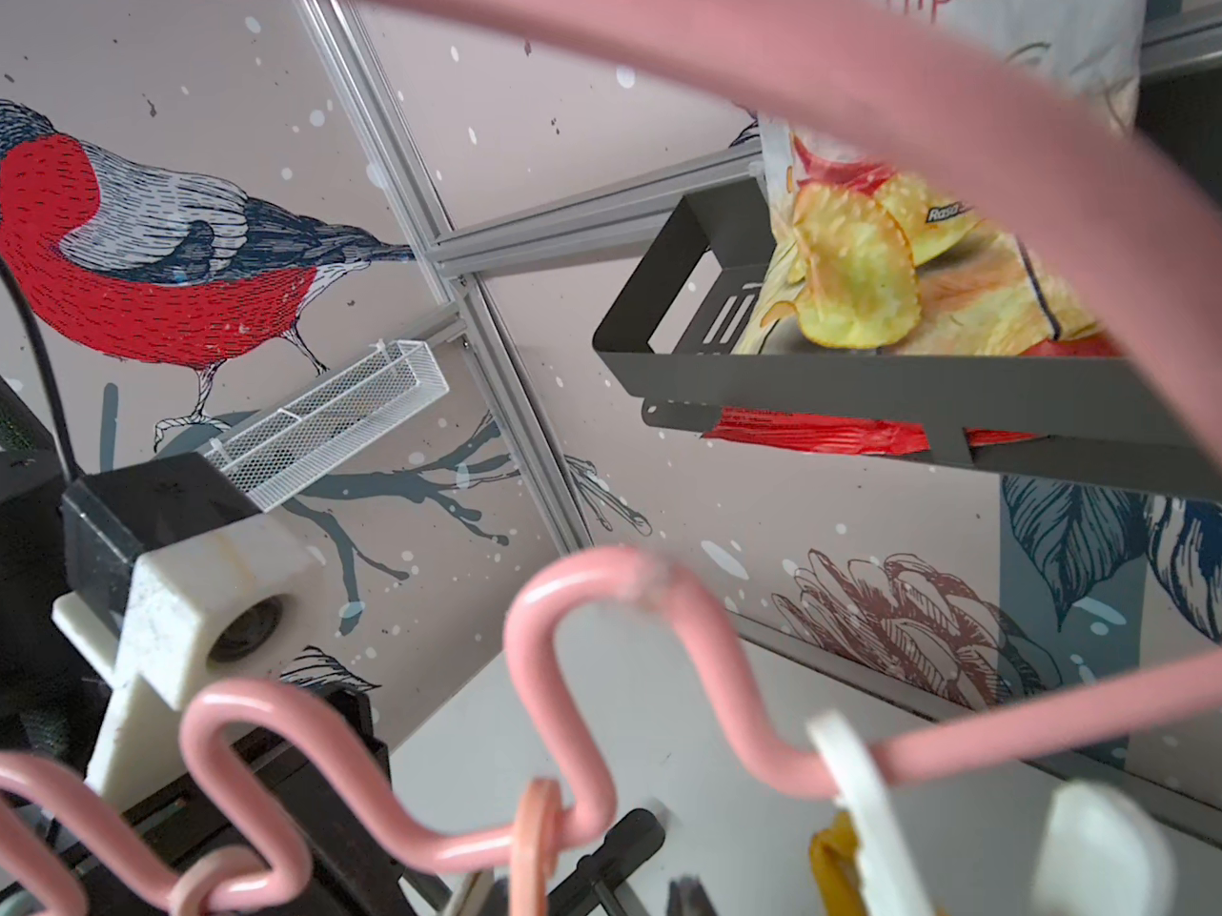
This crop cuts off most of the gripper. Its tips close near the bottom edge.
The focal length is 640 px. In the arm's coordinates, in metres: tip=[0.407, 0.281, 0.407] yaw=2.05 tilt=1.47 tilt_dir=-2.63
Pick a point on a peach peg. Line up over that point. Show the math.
Peach peg: at (536, 893)
Spot straight below the gripper: (593, 904)
Error right in the image ≈ -0.004 m
Error up in the image ≈ -0.005 m
Image right, in the arm's axes = (cos(yaw), sin(yaw)) = (cos(2.05), sin(2.05)) = (-0.461, 0.887)
Image up, in the arm's axes = (-sin(yaw), cos(yaw)) = (-0.887, -0.461)
Move = error right × image right + error up × image up = -0.004 × (-0.461, 0.887) + (-0.005) × (-0.887, -0.461) = (0.006, -0.001) m
Target = tip + move = (0.407, 0.281) + (0.006, -0.001) = (0.413, 0.280) m
Length of the move = √(0.006² + (-0.001)²) = 0.006 m
Already lined up (within 0.02 m)? 0.006 < 0.02, so yes
